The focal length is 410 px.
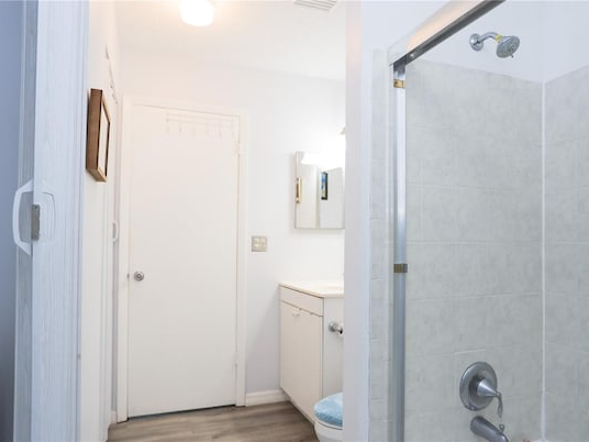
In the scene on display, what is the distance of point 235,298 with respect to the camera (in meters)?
2.97

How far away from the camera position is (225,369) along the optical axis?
2.93 meters

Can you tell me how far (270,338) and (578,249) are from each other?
2.11 meters

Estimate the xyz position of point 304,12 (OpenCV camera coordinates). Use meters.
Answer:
(0.06, -1.16, 2.28)

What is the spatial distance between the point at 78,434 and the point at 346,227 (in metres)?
1.03

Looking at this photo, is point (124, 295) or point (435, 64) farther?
point (124, 295)

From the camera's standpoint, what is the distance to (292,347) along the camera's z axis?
2.78 meters

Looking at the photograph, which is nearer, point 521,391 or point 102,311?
point 521,391

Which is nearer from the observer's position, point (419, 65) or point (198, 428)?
point (419, 65)

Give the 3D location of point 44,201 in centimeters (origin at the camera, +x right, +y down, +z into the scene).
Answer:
(-56, -4, 95)

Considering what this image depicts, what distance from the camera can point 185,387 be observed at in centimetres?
285

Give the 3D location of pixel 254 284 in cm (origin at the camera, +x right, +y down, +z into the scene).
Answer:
(-29, 46, 300)

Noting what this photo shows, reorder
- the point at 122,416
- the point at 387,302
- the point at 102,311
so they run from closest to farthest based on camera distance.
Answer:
1. the point at 387,302
2. the point at 102,311
3. the point at 122,416

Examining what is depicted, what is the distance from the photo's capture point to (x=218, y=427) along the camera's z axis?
8.58 feet

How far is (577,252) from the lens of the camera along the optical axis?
4.96ft

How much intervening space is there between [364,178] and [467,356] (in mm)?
769

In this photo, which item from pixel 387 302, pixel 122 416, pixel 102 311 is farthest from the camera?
pixel 122 416

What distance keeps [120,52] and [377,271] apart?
2371 mm

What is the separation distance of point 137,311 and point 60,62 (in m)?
2.12

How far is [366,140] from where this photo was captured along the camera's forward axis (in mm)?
1439

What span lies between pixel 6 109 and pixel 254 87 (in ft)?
6.99

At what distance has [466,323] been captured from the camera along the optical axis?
1508 mm

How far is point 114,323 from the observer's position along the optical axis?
2.73 m
